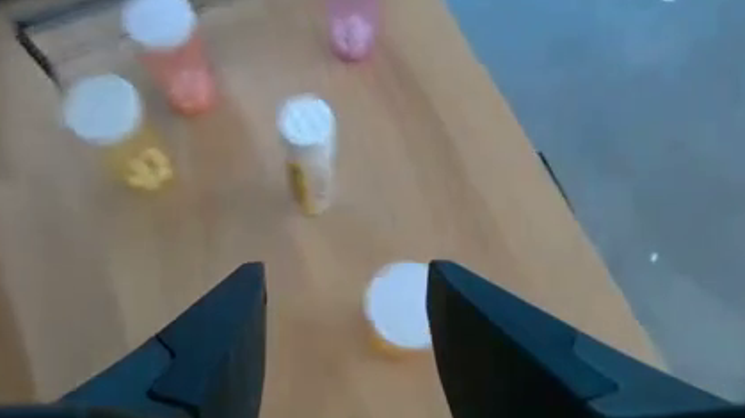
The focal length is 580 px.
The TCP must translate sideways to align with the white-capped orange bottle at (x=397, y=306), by two centimetres to the right.
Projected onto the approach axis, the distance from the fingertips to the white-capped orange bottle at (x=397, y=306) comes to six centimetres.
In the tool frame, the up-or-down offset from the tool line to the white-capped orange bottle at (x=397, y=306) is four centimetres down.
